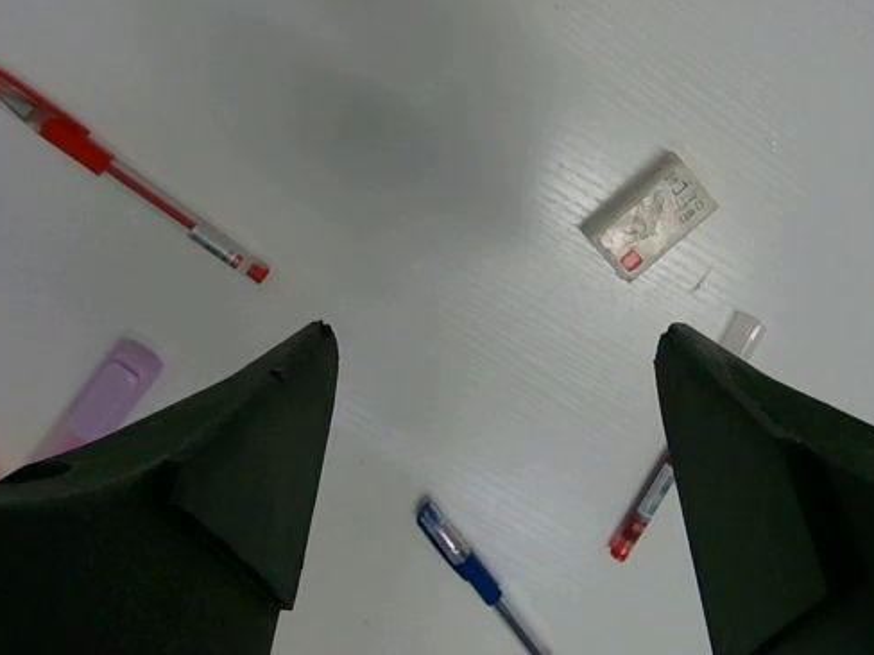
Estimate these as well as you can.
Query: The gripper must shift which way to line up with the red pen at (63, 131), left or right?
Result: left
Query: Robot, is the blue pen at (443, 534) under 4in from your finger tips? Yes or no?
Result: no
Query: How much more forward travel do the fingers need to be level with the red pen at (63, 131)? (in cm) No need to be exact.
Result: 15
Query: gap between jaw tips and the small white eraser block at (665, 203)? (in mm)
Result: 186
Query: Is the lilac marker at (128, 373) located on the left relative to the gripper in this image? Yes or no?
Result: yes
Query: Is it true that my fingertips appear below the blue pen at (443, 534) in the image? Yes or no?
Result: no
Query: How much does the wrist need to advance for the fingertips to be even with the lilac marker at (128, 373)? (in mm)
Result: 81
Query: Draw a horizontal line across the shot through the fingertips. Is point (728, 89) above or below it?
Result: above
